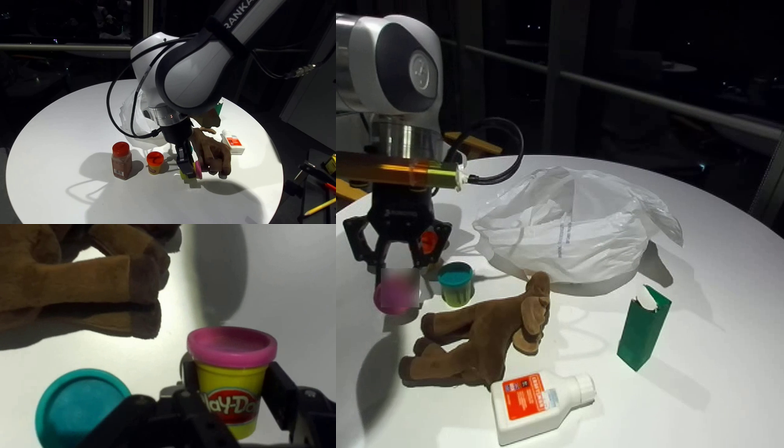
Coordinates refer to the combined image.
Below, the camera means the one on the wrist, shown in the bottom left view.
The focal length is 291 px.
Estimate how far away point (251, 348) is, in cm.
17.0
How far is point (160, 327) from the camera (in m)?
0.214
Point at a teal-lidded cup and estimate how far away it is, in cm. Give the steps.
Pixel: (79, 418)
Edge pixels: (38, 439), (108, 372)
Apparent size = √((108 - 38)² + (439 - 372)²) = 97 px
Real size ≈ 4.8 cm
Depth = focal length × real size / apparent size = 291 × 4.8 / 97 = 14.4 cm
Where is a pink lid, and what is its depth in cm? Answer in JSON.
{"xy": [232, 352], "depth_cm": 15.1}
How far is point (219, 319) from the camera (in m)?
0.220
